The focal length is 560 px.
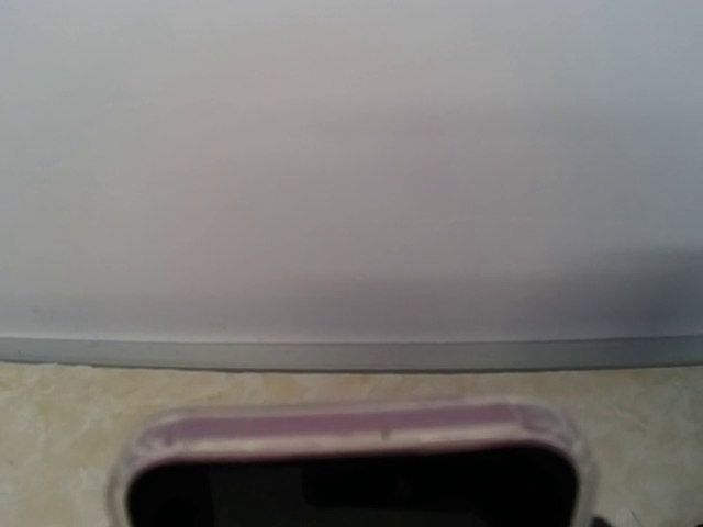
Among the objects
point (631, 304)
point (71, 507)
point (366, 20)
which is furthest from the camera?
point (631, 304)

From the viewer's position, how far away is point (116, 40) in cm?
22.5

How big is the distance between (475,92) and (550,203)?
7.0 centimetres

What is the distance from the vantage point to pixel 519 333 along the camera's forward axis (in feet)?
1.049

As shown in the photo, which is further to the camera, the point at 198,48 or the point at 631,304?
the point at 631,304

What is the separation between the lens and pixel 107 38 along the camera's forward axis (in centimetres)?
22.5

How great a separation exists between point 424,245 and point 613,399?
0.129m

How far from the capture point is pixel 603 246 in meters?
0.276

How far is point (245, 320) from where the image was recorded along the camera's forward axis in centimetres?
33.1

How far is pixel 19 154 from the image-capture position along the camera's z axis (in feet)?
0.872

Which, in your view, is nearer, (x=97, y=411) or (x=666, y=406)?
(x=666, y=406)

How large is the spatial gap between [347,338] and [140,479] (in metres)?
0.256

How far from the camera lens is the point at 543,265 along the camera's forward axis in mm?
287

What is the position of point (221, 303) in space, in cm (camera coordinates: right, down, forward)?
(-7.3, 2.3, 32.3)

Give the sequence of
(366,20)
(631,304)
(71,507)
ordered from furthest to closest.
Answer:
1. (631,304)
2. (71,507)
3. (366,20)

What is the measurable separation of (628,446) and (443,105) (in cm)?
18.6

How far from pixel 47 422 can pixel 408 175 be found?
238mm

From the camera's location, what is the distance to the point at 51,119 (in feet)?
0.826

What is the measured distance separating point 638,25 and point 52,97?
0.866ft

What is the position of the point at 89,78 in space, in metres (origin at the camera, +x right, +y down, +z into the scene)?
(-0.118, -0.085, 0.237)

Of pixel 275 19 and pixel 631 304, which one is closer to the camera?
pixel 275 19

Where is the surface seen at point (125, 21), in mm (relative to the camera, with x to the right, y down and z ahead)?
(-94, -104, 219)

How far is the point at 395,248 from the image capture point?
0.288m
